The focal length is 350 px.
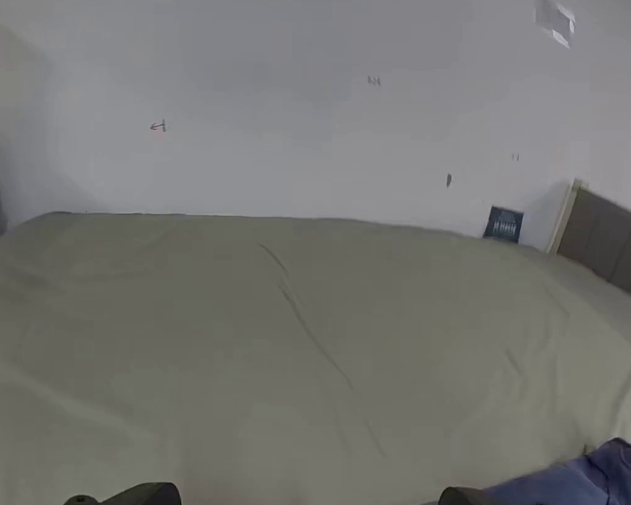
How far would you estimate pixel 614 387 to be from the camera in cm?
46.8

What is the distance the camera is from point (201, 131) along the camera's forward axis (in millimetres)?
1022

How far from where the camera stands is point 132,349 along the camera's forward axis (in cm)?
41.5

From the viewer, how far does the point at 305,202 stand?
1.158 m

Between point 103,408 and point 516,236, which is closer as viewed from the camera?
point 103,408

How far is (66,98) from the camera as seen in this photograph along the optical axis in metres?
0.889

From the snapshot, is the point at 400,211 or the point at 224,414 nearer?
the point at 224,414

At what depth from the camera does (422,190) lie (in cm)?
120.6

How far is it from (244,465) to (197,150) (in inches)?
38.00

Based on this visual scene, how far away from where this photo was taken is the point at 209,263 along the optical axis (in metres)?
0.683

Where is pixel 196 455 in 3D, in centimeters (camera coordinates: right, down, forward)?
(-11.8, 19.2, 28.6)

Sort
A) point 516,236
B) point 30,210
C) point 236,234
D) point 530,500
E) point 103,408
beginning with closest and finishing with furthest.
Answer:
point 530,500 → point 103,408 → point 236,234 → point 30,210 → point 516,236

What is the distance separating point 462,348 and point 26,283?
0.807m

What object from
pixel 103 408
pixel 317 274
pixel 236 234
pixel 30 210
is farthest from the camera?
pixel 30 210

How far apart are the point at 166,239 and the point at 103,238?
6.46 inches

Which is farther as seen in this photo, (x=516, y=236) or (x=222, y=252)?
(x=516, y=236)

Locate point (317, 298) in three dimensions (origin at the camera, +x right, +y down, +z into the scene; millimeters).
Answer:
(4, 79, 604)

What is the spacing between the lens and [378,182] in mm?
1172

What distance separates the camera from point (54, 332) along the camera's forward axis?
421 mm

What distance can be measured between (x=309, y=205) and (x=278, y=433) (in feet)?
2.970

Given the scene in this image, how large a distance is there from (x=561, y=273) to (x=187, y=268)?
1124mm

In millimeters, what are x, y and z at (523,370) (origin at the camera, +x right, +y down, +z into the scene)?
(342, 174, 484)

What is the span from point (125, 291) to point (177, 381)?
0.255 meters
